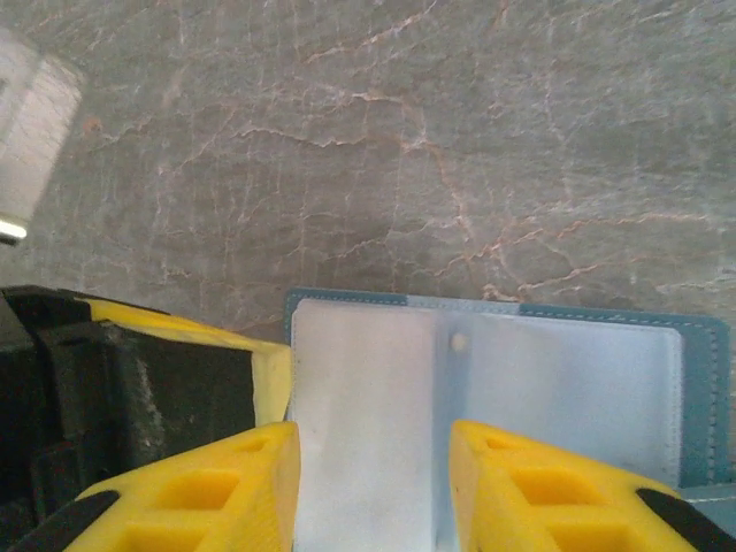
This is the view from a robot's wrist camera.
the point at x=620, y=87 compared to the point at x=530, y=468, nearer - The point at x=530, y=468
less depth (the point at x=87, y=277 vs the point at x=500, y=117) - The point at x=500, y=117
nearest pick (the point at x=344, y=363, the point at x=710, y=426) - The point at x=710, y=426
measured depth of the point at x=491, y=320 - 16.1 cm
